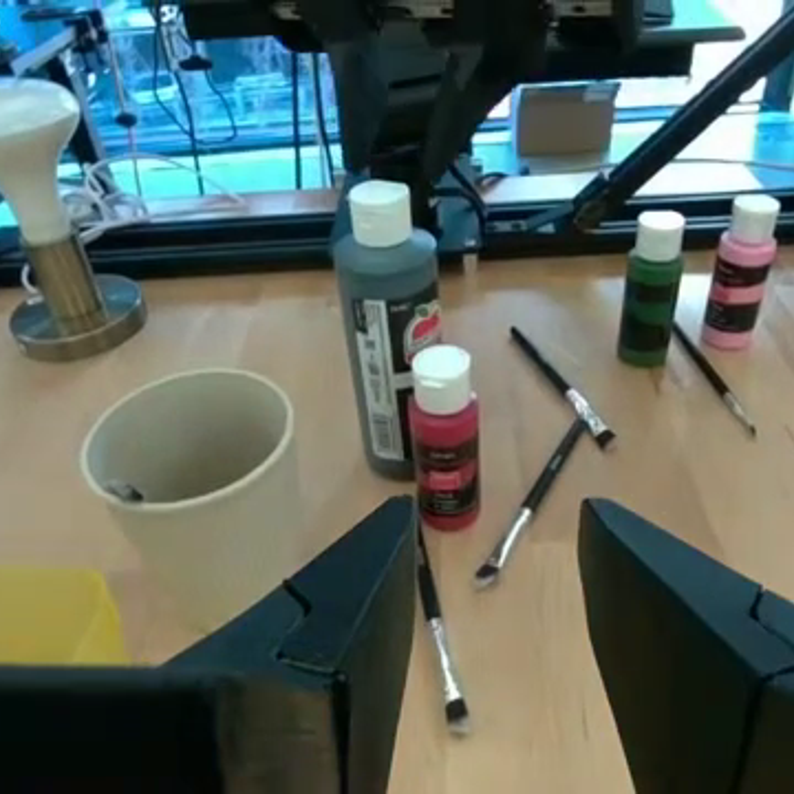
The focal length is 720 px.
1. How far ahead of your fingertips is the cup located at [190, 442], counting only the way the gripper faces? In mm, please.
200 mm.
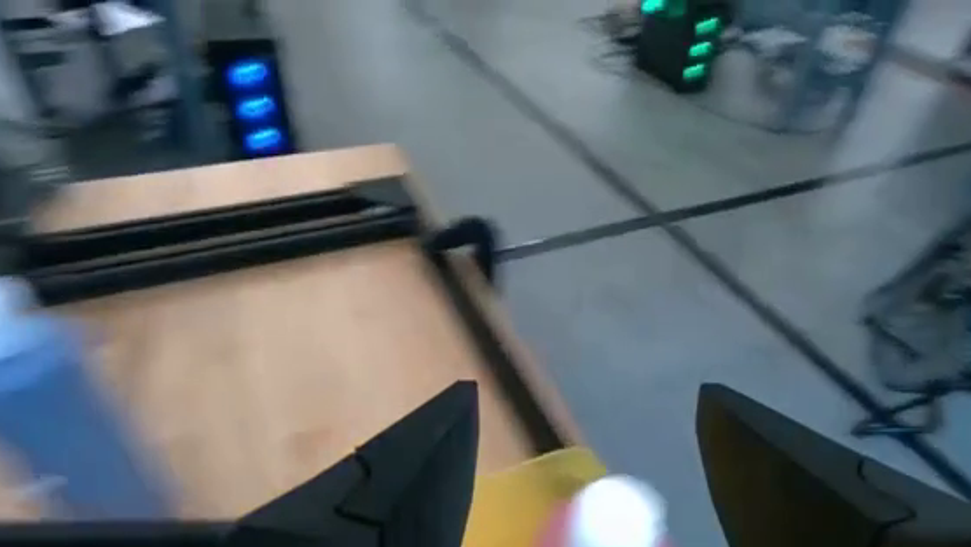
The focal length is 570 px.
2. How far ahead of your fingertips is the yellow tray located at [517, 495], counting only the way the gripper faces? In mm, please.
154 mm.
